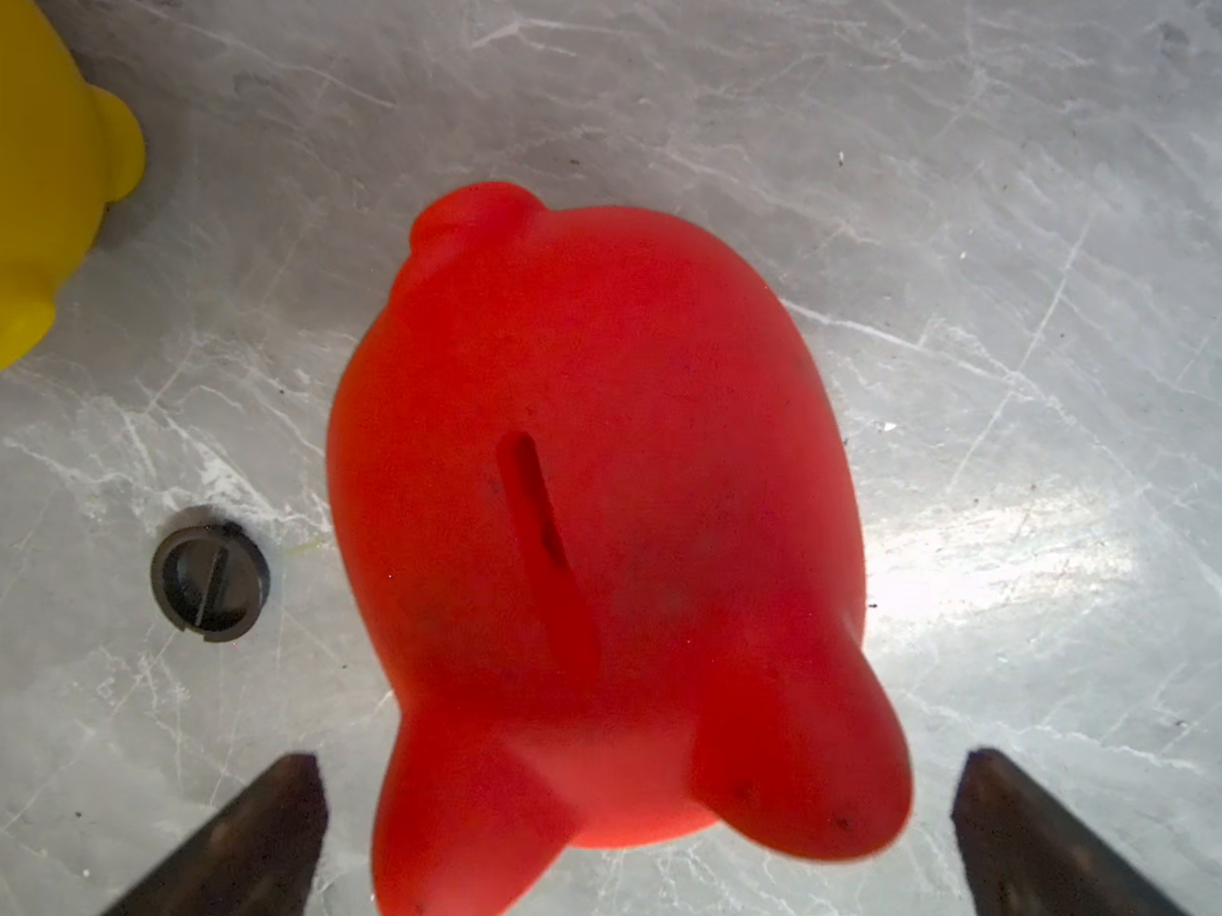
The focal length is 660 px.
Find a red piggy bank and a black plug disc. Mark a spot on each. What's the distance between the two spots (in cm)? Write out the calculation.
Red piggy bank: at (598, 527), depth ~ 9.5 cm
Black plug disc: at (212, 569), depth ~ 20.2 cm
Difference in the image plane ~ 12.8 cm
Depth difference = 20.2 - 9.5 = 10.7 cm
Straight-line distance = sqrt(difference in the image plane**2 + depth difference**2) = sqrt(12.8**2 + 10.7**2) = 16.7 cm
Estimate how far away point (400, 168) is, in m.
0.181
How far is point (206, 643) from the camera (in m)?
0.214
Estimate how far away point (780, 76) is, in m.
0.171
